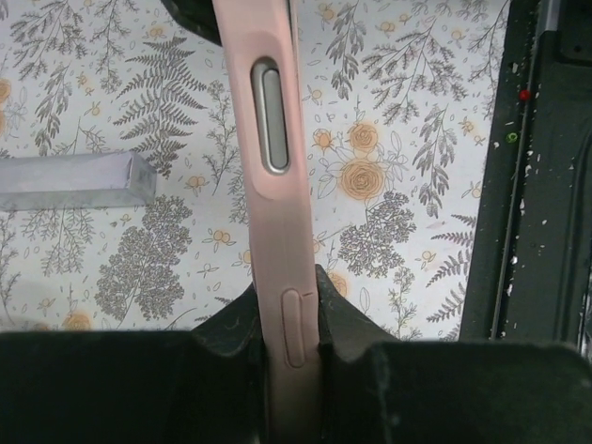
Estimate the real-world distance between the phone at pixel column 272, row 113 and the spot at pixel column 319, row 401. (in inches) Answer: 2.3 inches.
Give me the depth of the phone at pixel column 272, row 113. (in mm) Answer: 63 millimetres.
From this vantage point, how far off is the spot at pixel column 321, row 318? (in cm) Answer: 9.0 centimetres.
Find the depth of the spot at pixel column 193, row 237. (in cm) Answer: 35.4 centimetres.
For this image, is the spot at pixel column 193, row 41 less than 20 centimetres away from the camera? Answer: No.
